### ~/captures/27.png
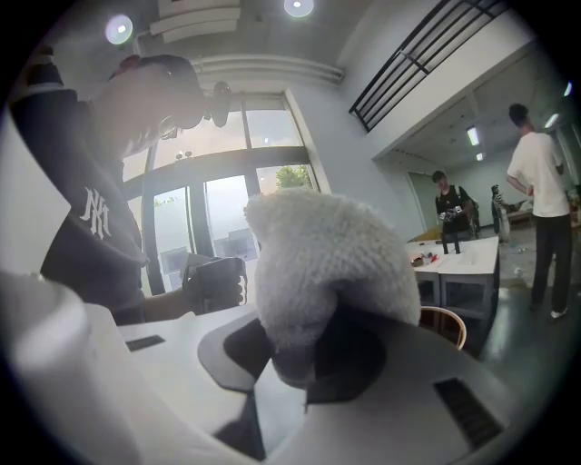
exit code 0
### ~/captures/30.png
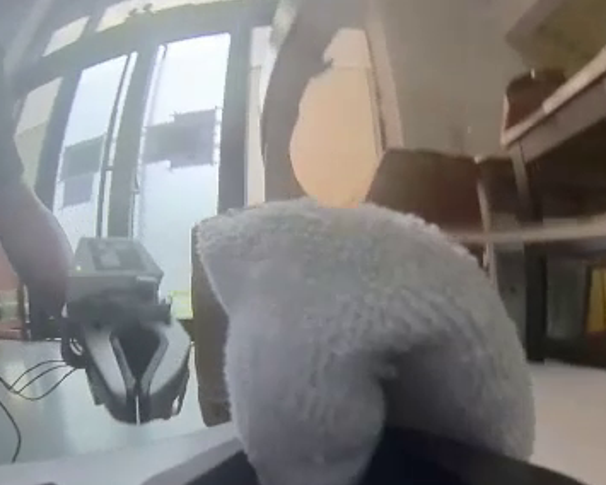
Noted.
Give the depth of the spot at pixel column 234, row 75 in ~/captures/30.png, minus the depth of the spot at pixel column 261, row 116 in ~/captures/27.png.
-0.56 m.
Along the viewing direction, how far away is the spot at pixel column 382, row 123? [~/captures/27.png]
1.73 m.
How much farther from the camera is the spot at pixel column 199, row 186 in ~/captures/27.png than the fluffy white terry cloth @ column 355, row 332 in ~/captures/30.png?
2.00 m.
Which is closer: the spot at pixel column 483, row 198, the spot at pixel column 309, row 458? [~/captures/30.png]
The spot at pixel column 309, row 458.
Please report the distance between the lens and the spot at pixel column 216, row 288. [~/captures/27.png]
0.23 m.
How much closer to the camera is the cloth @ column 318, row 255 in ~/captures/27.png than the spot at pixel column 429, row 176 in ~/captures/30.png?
0.59 m.
